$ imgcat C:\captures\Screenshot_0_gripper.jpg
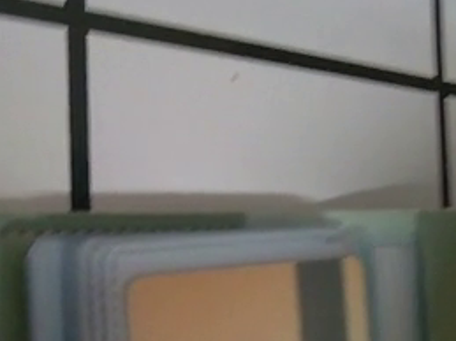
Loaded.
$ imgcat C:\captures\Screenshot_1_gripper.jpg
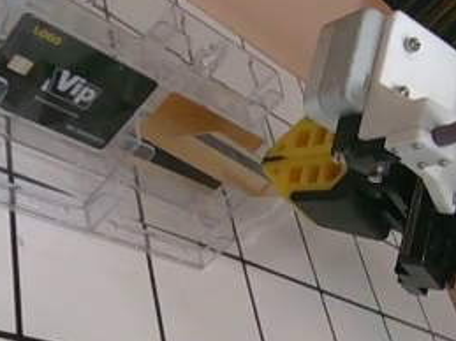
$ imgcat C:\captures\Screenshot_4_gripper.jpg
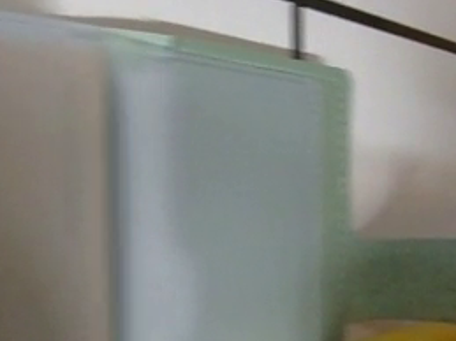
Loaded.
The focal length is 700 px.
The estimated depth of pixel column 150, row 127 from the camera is 13.2cm.
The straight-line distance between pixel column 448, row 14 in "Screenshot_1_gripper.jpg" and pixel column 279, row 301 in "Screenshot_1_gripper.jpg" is 48.1cm.
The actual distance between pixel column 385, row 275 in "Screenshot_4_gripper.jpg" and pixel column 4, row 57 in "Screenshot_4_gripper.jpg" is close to 11.0cm.
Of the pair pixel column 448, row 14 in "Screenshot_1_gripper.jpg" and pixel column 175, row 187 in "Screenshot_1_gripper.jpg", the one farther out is pixel column 448, row 14 in "Screenshot_1_gripper.jpg".
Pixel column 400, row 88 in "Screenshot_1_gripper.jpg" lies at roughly 26.4cm from the camera.
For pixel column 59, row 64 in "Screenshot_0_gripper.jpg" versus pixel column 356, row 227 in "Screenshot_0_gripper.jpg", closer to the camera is pixel column 59, row 64 in "Screenshot_0_gripper.jpg".
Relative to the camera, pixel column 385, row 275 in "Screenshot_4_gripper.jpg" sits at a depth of 17.8cm.
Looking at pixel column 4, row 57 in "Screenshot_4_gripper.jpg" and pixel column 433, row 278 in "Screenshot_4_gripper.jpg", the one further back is pixel column 433, row 278 in "Screenshot_4_gripper.jpg".
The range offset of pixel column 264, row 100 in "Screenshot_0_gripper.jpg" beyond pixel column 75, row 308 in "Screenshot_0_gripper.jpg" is 4.5cm.
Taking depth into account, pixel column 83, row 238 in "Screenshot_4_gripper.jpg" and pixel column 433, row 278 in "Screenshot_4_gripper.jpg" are 10.3cm apart.
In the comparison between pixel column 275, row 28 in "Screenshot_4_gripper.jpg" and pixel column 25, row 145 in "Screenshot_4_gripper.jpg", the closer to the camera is pixel column 25, row 145 in "Screenshot_4_gripper.jpg".
